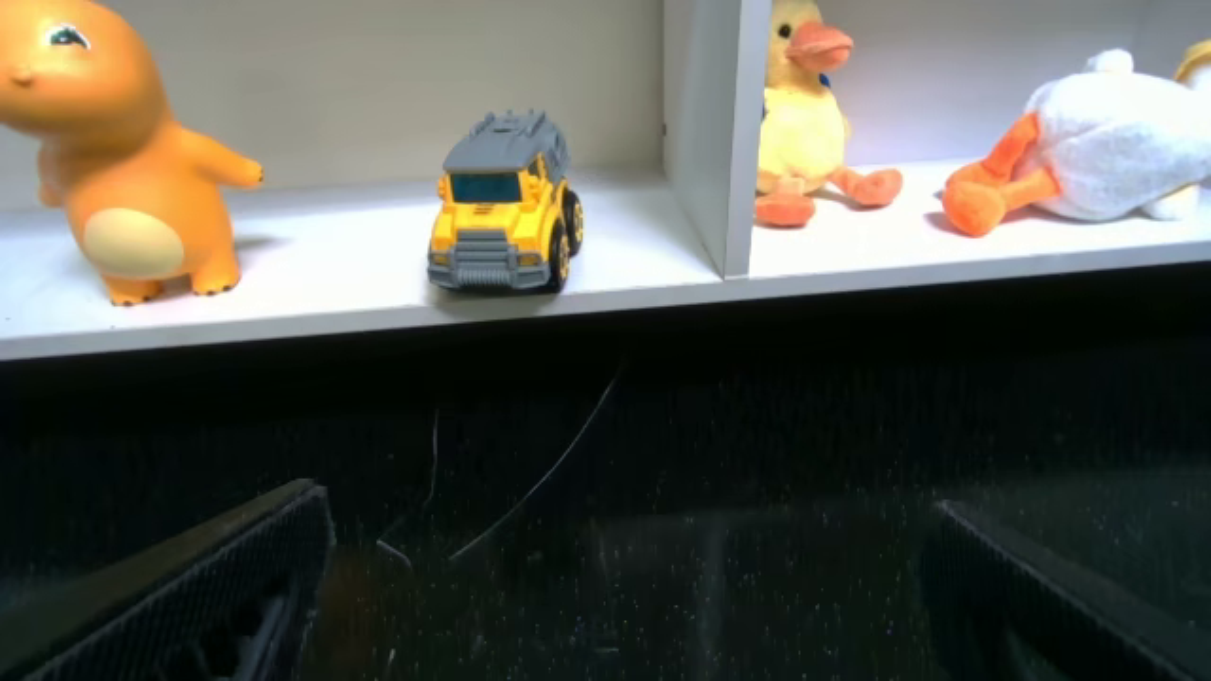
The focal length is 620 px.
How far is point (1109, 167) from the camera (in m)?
0.30
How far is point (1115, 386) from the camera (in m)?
0.35
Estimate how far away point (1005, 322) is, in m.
0.42
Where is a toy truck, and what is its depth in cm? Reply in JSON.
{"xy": [506, 239], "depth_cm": 26.6}
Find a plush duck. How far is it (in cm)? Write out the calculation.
Position in the image: (1104, 154)
Opposite edges: (1073, 76), (1085, 219)
Size in the image = sqrt((1085 - 1073)^2 + (219 - 76)^2) = 144 px
True size: about 7.4 cm
Distance from the camera = focal length * true size / size in the image = 620 * 7.4 / 144 = 31.9 cm
